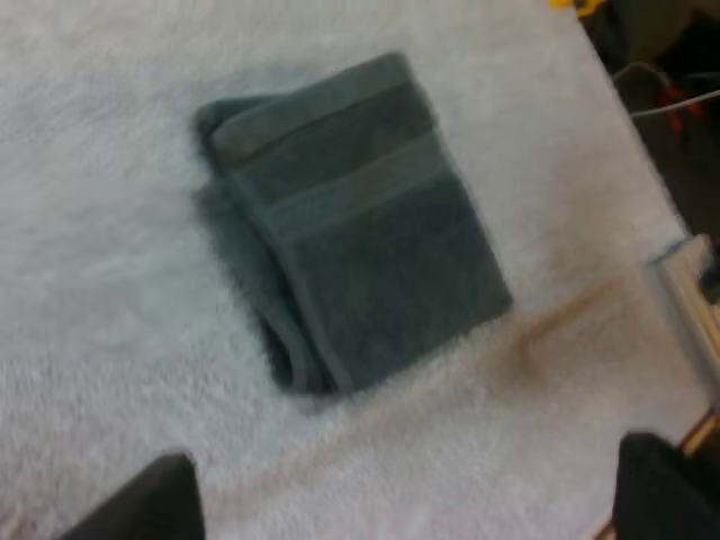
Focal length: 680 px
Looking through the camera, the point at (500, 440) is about 38 centimeters away.
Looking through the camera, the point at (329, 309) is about 33 centimeters away.
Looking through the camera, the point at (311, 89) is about 38 centimeters away.
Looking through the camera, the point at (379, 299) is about 35 centimeters away.
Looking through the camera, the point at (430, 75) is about 45 centimeters away.
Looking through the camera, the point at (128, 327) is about 28 centimeters away.
